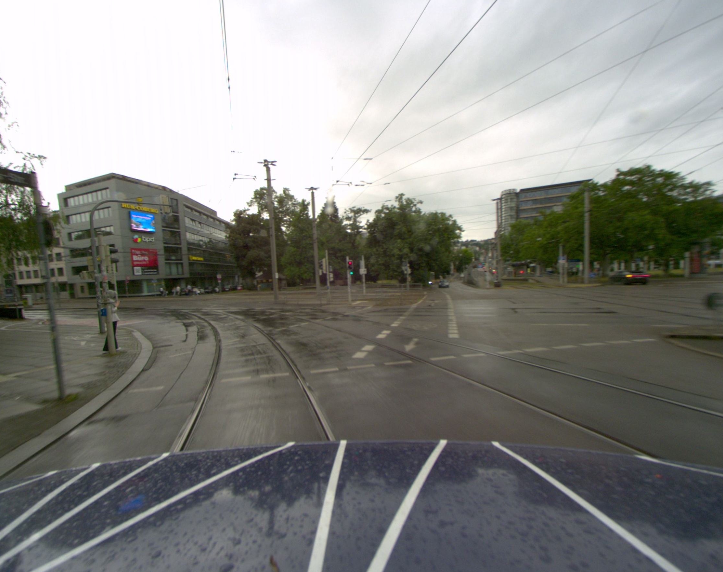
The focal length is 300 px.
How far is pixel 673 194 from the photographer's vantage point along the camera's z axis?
136 feet

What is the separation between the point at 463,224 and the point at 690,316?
1975 inches

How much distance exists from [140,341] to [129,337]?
125cm

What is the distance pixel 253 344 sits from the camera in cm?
871

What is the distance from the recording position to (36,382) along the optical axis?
18.0ft

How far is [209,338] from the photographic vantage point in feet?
33.5

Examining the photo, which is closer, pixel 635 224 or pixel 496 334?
pixel 496 334

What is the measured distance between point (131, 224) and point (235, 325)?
156 feet

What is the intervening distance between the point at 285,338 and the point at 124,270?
50.9m

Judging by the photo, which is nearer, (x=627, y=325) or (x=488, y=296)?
(x=627, y=325)

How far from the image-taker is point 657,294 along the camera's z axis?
70.6 ft

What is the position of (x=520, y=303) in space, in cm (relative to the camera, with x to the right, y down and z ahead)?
(918, 106, 1782)

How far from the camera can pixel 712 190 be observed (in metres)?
38.5

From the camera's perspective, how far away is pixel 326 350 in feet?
24.8

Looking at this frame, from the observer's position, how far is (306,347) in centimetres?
797

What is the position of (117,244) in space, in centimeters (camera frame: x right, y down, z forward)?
(-3948, -670, 4552)

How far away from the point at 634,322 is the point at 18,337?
2451 centimetres

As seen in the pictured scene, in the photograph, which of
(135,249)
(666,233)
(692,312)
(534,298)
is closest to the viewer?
(692,312)

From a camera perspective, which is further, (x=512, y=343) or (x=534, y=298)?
(x=534, y=298)

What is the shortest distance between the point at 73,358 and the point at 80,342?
12.1 feet

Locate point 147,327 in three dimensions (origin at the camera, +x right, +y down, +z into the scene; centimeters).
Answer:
(-1055, 203, 1383)

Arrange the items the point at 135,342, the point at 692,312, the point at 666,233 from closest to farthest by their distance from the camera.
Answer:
the point at 135,342 < the point at 692,312 < the point at 666,233

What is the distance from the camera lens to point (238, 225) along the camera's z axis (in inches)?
1935
